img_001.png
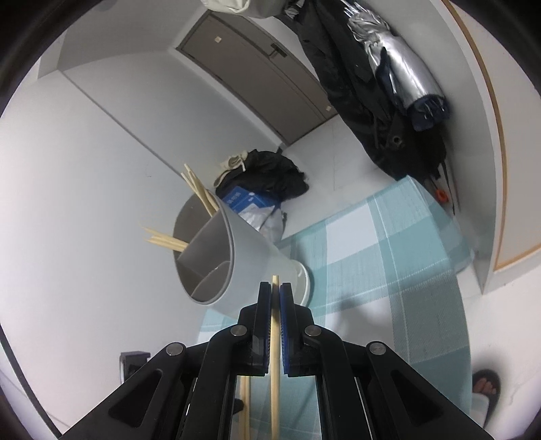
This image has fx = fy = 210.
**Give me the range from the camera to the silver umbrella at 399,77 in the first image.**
0.182m

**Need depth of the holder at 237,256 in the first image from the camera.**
0.192m

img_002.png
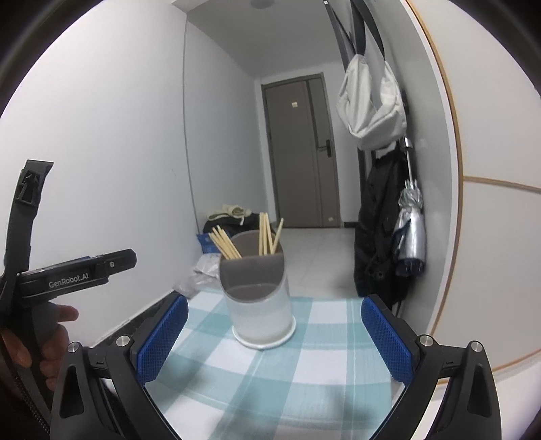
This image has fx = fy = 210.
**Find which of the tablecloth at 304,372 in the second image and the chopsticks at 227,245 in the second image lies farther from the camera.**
the chopsticks

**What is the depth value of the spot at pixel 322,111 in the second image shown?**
2.185m

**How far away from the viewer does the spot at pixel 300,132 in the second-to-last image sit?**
2.333m

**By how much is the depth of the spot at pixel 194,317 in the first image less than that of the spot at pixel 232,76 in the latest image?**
0.749m

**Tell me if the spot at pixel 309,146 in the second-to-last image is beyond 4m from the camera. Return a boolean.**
false

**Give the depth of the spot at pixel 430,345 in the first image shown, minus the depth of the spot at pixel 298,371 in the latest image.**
-0.143m

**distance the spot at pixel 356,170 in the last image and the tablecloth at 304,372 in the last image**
2.404m

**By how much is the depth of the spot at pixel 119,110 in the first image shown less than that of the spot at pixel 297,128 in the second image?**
1.362m

